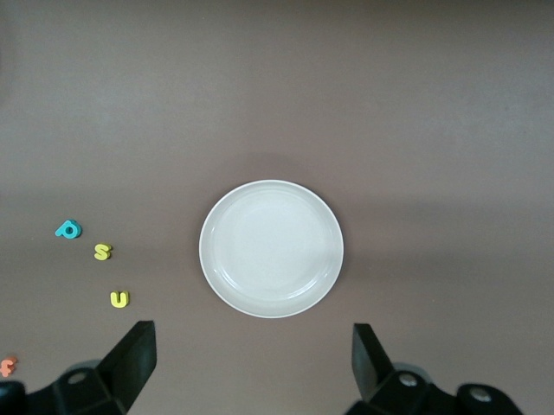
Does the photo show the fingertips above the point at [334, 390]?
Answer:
Yes.
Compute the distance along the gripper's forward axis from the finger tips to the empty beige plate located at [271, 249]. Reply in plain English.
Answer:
Roughly 12.5 inches.
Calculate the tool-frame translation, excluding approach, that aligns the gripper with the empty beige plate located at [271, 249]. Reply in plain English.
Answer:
It's 0.1 inches right and 1.4 inches down in the gripper's frame.
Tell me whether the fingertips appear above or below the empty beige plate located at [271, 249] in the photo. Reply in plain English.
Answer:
In the photo, the fingertips are below the empty beige plate located at [271, 249].
